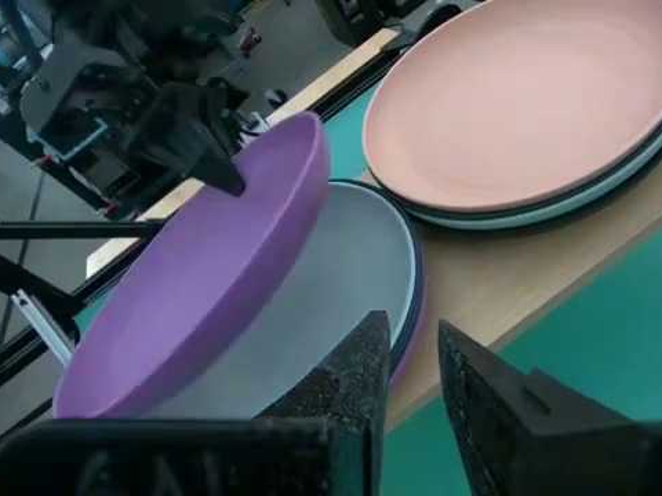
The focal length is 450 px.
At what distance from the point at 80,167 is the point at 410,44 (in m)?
2.269

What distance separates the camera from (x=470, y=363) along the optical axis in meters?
0.077

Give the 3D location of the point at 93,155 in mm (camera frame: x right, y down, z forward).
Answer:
(-1259, -495, 2452)

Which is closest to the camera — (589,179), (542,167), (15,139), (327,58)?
(589,179)

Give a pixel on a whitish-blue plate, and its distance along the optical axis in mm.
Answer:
(335, 277), 292 mm

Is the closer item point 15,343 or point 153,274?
point 153,274

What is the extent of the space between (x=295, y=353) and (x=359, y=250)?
7.6 cm

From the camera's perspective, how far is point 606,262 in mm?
225

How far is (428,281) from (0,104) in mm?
2626

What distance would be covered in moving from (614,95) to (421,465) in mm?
292

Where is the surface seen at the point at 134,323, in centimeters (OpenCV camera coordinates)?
(-13.2, 5.1, 30.9)

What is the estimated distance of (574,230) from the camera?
0.239m

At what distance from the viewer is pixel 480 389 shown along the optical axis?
0.073 metres

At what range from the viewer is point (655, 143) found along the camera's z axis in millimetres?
203

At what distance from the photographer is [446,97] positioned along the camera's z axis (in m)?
0.308

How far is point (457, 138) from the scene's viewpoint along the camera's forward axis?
0.927 ft

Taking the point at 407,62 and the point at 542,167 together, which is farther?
the point at 407,62

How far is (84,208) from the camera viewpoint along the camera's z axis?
301.7 centimetres
